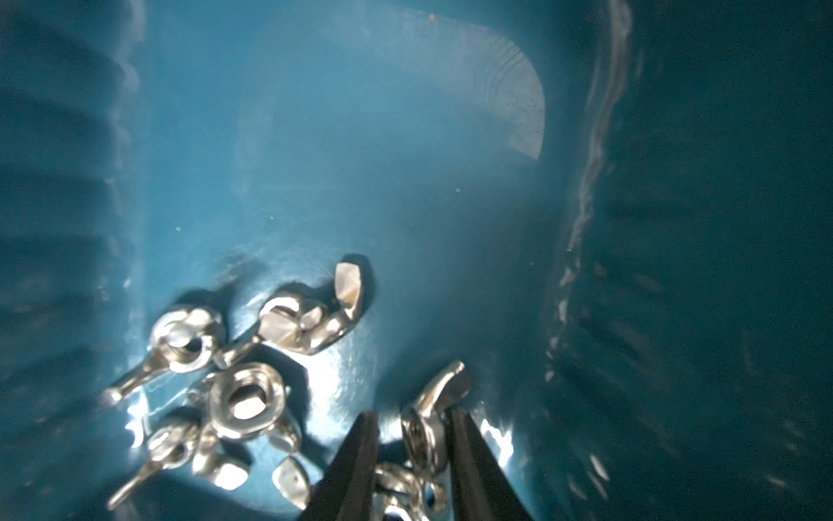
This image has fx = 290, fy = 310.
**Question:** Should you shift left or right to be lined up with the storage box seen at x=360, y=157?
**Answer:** left

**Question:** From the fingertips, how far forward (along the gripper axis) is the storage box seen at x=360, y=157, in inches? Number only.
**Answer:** 1

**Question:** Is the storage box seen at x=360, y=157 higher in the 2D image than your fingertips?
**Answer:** yes

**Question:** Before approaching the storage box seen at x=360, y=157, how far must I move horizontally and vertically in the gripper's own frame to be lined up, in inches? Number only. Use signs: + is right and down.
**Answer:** [-1, -3]

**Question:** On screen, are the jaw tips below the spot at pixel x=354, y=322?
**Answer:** yes

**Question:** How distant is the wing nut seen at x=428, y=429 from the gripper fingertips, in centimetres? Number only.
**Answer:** 1

